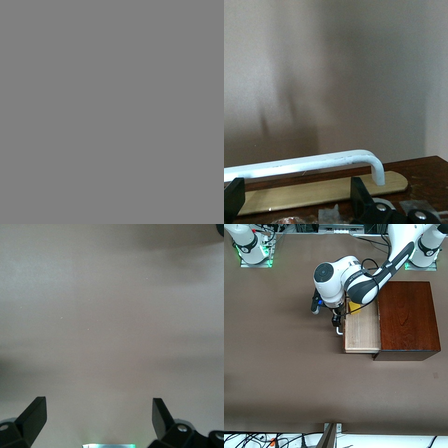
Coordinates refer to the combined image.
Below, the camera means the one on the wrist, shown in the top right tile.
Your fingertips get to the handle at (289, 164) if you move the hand 6 mm left, 20 mm up and 11 mm back.
